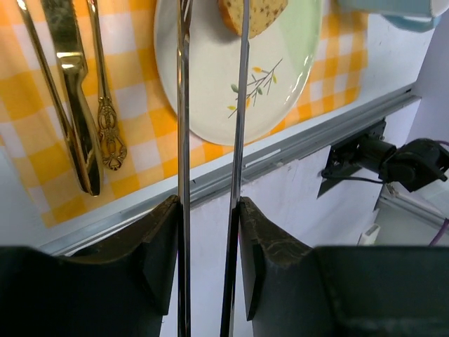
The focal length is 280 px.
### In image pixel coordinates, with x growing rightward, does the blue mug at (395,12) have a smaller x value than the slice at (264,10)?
no

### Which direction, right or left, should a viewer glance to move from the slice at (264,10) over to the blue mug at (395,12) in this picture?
right

